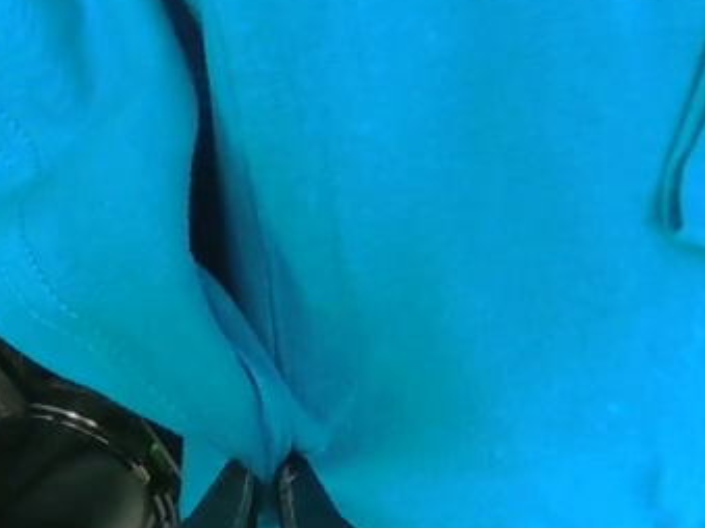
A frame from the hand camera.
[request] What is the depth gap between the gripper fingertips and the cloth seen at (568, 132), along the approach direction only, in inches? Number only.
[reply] 1.9
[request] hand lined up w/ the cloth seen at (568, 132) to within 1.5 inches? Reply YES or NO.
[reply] NO
